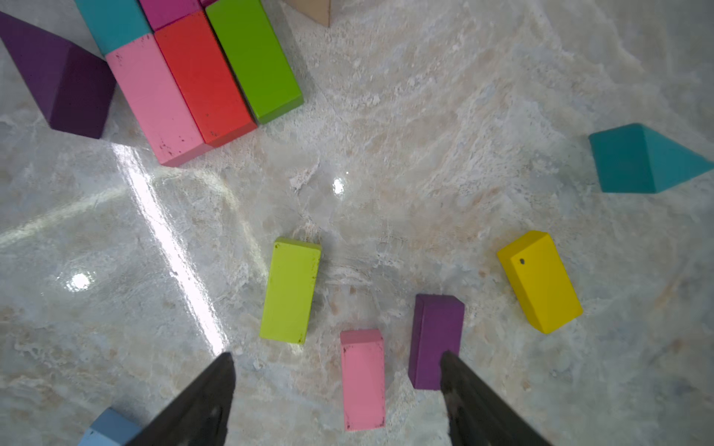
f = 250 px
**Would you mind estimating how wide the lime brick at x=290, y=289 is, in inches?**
1.2 inches

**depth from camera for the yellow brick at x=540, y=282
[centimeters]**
17.0 centimeters

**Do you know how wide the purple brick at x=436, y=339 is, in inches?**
1.3 inches

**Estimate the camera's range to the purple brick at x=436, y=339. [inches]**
6.7 inches

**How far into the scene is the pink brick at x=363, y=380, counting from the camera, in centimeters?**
16.9 centimeters

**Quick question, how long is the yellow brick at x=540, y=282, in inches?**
2.5 inches

